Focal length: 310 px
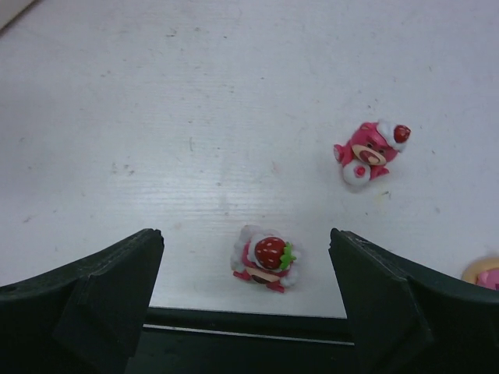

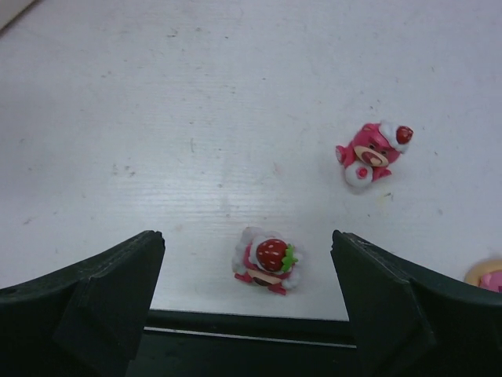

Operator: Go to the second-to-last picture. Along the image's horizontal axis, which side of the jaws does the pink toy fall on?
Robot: Right.
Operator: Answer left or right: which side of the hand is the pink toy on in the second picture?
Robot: Right.
